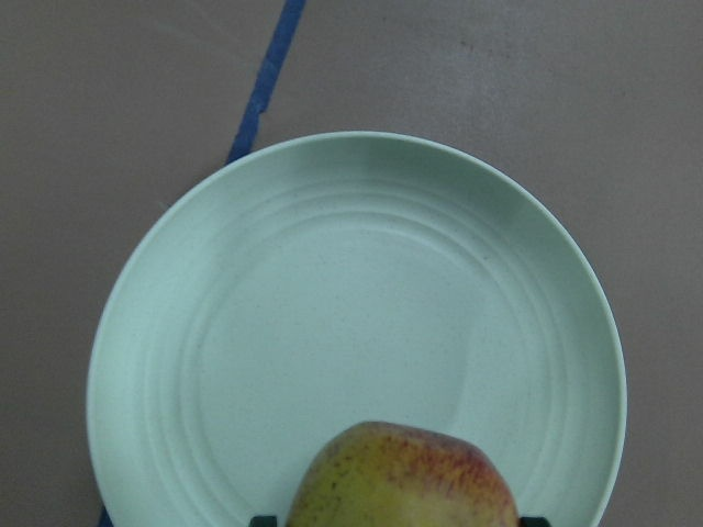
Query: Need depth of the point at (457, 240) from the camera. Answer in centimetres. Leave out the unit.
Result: 24.2
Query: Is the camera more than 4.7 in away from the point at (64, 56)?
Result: Yes.
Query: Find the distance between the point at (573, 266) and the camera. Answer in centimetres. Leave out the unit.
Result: 22.3
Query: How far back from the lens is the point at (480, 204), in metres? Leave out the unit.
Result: 0.234
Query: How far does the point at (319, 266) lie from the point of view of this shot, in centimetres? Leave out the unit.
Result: 24.2
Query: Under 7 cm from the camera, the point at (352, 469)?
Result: No.
